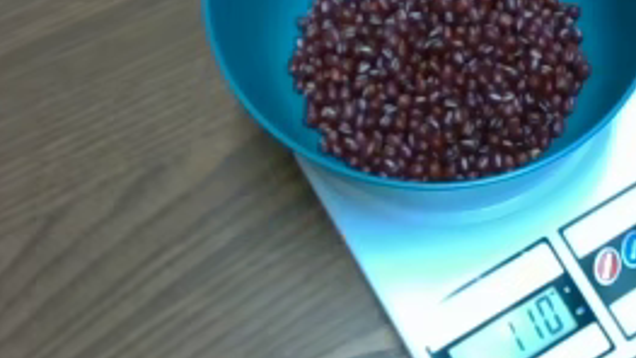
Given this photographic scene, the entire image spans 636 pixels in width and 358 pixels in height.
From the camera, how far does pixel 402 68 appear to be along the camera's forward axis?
1.071ft

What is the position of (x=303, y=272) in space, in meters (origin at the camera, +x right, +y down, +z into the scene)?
(-0.005, 0.042, 0.361)

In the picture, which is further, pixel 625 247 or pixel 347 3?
pixel 347 3

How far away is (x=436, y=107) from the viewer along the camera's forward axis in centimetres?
31.8

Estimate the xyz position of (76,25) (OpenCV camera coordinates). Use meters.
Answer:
(-0.116, -0.076, 0.431)

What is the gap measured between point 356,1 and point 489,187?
0.390ft

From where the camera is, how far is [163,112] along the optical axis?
40.4 cm

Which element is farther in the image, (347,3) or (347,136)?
(347,3)

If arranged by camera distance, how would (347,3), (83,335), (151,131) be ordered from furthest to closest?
(151,131)
(83,335)
(347,3)

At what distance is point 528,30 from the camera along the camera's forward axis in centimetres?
32.6

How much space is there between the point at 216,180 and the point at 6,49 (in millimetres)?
130

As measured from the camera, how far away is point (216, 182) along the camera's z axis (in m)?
0.38

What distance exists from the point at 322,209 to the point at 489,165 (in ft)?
0.30

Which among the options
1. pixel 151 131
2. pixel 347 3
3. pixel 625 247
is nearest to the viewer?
pixel 625 247

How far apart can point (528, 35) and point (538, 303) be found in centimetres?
11.4

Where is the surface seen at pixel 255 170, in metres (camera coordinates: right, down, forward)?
(-0.027, -0.004, 0.383)

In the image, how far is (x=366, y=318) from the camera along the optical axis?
13.69 inches

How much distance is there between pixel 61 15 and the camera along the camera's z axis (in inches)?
17.08

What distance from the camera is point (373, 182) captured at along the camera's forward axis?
0.861 ft

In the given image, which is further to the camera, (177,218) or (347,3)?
(177,218)

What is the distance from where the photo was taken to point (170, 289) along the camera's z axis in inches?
14.53

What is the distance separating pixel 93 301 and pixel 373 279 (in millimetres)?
127

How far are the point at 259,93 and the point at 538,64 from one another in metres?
0.11
